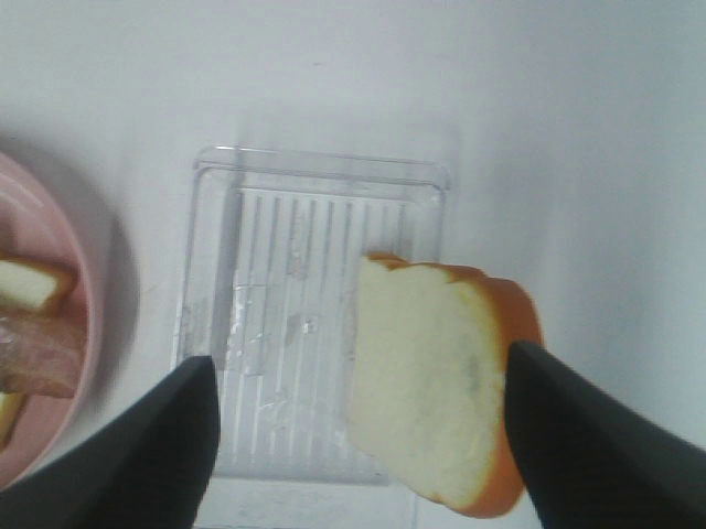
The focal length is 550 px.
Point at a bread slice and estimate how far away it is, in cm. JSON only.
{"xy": [439, 325], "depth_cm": 24.2}
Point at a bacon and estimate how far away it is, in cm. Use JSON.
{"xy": [40, 346], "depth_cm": 29.8}
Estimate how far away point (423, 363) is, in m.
0.251
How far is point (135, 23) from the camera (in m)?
0.326
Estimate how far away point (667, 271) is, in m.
0.339
